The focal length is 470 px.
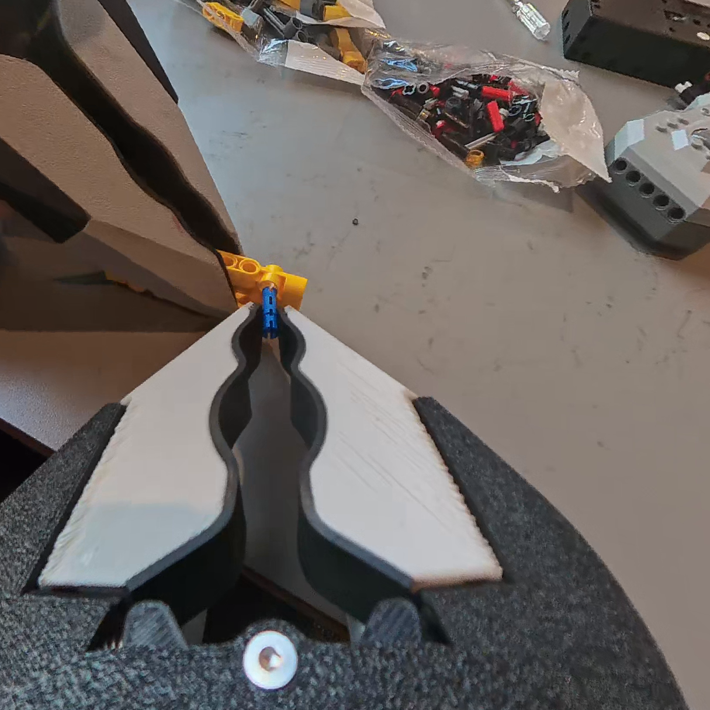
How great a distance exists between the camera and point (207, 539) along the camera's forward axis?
0.065 metres

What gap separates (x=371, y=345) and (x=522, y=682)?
0.446 feet

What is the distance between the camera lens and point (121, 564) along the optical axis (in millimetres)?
60

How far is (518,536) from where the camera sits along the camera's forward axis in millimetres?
75

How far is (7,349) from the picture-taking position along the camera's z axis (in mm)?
142

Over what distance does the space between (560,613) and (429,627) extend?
0.017 m

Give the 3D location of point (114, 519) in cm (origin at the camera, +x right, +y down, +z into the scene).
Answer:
(-3.7, 2.5, 6.6)

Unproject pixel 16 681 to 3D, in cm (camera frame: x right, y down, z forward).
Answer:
(-3.8, 3.7, 4.7)

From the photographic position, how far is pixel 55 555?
2.34 inches

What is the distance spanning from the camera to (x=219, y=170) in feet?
0.674

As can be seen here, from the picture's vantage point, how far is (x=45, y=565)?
5.8 cm

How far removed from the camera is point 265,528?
5.55 inches

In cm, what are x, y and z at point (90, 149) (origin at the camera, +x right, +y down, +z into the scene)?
(-7.0, -5.3, 11.2)

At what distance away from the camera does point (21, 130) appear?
97mm
